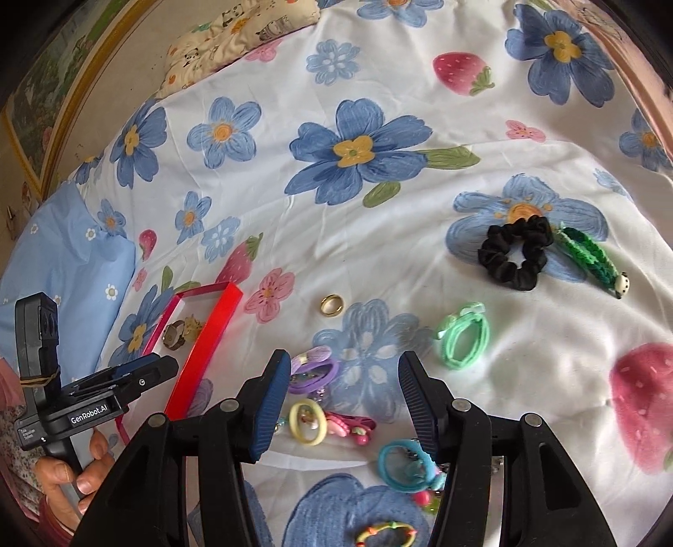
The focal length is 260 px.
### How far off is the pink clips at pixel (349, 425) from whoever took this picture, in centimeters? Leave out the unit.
15.7

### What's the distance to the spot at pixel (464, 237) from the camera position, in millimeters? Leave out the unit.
215

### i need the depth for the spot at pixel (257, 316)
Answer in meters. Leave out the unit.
0.293

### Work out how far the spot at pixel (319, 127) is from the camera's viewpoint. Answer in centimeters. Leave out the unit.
42.6

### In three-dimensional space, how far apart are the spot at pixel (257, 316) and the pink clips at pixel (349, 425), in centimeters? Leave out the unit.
18.1

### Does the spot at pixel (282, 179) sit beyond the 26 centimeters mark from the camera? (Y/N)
Y.

